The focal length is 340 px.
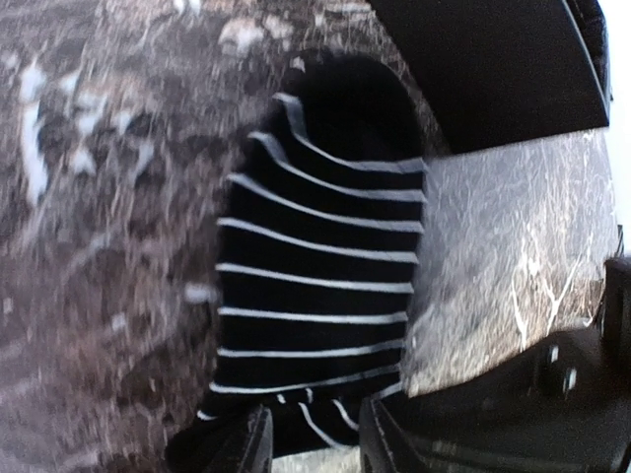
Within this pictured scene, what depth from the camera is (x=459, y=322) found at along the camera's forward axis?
15.1 cm

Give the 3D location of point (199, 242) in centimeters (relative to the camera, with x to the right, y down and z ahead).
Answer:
(-3.0, 0.1, 9.0)

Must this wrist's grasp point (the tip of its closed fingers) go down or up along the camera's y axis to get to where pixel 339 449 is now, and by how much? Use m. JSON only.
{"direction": "down", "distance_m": 0.030}

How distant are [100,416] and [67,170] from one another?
6.7 cm

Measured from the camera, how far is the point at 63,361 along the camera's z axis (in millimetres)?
70

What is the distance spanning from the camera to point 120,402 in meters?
0.077

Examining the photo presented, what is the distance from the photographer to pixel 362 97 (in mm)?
120

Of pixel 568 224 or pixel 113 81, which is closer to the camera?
pixel 113 81

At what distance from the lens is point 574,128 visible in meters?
0.094

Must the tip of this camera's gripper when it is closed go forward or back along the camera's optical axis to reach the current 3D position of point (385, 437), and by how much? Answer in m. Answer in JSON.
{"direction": "back", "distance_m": 0.024}

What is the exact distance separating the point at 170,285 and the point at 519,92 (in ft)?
0.450

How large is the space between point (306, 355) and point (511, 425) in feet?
0.221

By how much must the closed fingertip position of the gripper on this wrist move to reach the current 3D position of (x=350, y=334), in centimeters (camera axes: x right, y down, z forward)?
(1.3, -1.8, 2.4)

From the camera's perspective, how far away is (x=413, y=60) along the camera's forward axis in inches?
5.12

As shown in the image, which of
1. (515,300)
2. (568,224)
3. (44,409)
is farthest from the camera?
(568,224)

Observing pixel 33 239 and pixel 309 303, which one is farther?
pixel 309 303

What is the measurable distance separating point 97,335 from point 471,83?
0.157m

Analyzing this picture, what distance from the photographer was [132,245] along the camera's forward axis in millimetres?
81

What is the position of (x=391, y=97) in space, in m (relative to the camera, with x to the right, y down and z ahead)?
(0.035, -0.058, 0.128)

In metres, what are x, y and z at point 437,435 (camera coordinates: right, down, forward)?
(0.038, 0.058, 0.083)

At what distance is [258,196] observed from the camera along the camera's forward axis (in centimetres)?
9.9

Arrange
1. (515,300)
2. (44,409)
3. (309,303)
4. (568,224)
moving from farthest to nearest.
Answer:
1. (568,224)
2. (515,300)
3. (309,303)
4. (44,409)

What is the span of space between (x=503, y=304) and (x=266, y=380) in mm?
149

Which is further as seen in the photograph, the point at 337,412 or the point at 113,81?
the point at 337,412

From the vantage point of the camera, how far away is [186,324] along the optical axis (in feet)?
0.288

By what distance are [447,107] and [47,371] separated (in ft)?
0.570

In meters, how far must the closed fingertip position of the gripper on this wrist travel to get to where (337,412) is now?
0.026
